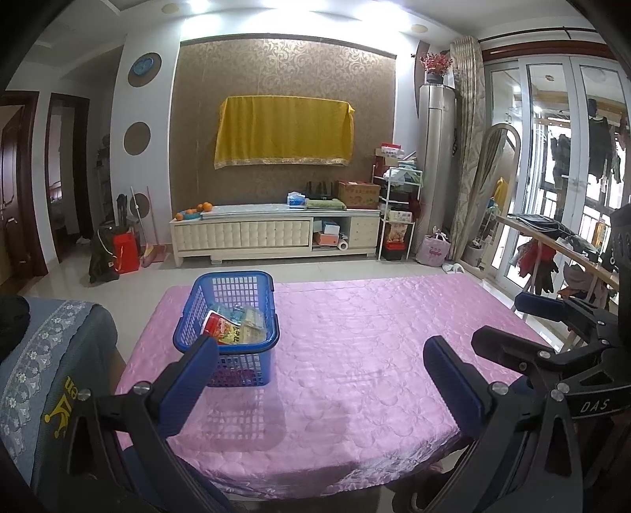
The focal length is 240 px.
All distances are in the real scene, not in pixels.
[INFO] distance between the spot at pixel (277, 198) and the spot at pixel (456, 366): 206.3 cm
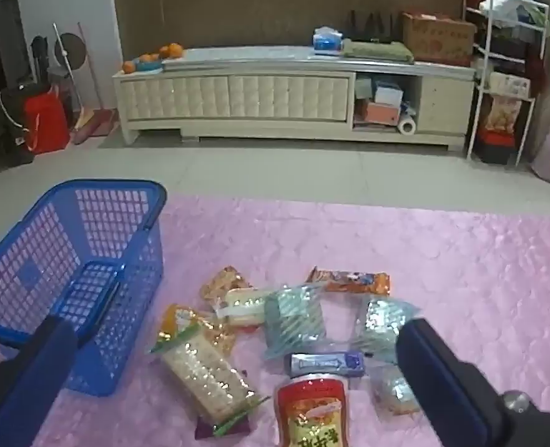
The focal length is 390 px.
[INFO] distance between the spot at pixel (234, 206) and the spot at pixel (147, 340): 27.5 cm
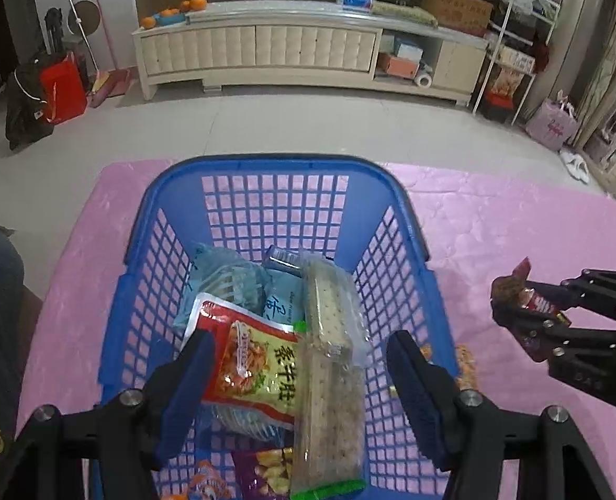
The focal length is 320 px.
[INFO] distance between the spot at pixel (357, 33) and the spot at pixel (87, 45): 141.2 cm
